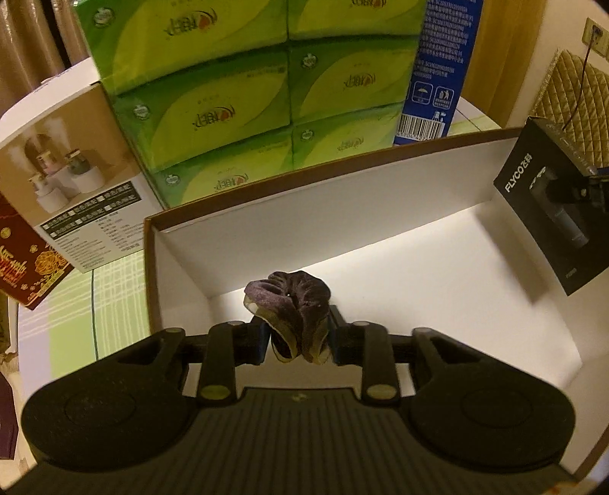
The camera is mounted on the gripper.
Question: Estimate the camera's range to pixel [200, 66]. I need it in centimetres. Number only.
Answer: 15.6

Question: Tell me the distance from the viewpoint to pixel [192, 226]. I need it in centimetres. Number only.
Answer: 15.9

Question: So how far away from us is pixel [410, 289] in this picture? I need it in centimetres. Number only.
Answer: 23.5

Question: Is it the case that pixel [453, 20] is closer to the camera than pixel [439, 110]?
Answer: Yes

